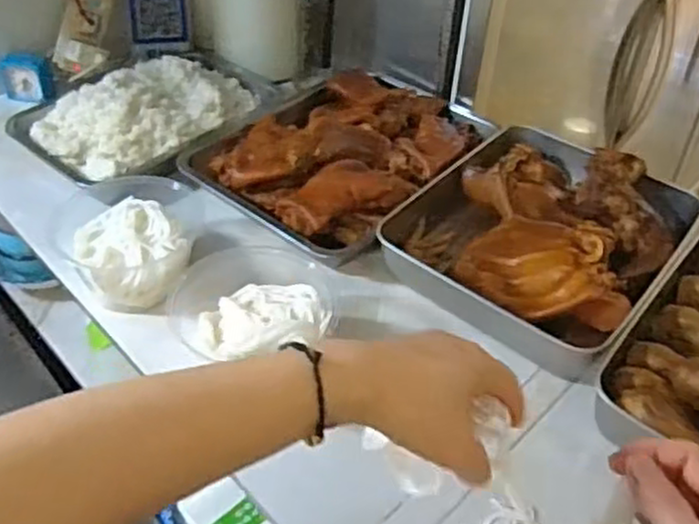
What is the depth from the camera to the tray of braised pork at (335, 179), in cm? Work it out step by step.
Opposite edges: (178, 169), (492, 129)
Real size across the line of sight: about 38.7 cm
Size in pixels = sqrt((492 - 178)^2 + (169 - 129)^2) = 317 px
Focal length: about 710 px
Depth = focal length * real size / size in pixels = 710 * 38.7 / 317 = 86.7 cm
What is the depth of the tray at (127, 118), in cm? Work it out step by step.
Opposite edges: (8, 131), (276, 90)
Real size across the line of sight: about 35.0 cm
Size in pixels = sqrt((276 - 8)^2 + (131 - 90)^2) = 271 px
Depth = focal length * real size / size in pixels = 710 * 35.0 / 271 = 91.7 cm
